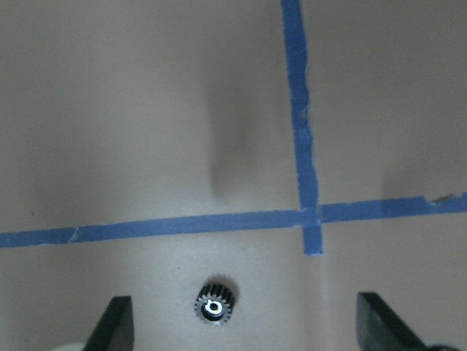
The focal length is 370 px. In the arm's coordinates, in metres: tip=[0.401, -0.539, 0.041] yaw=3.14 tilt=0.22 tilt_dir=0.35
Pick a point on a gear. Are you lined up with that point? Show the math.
Gear: pixel (214, 304)
Spot straight below the gripper: (254, 261)
Gap right in the picture ≈ -0.023 m
Gap up in the picture ≈ -0.026 m
Picture right, in the arm's axes = (cos(yaw), sin(yaw)) = (cos(3.14), sin(3.14)) = (-1.000, 0.002)
Picture up, in the arm's axes = (-sin(yaw), cos(yaw)) = (-0.002, -1.000)
Move = gap right × picture right + gap up × picture up = -0.023 × (-1.000, 0.002) + (-0.026) × (-0.002, -1.000) = (0.023, 0.026) m
Goal = tip + move = (0.401, -0.539) + (0.023, 0.026) = (0.424, -0.513) m
Length of the move = √(0.023² + 0.026²) = 0.035 m
Lined up (within 0.02 m)? 0.035 ≥ 0.02, so no
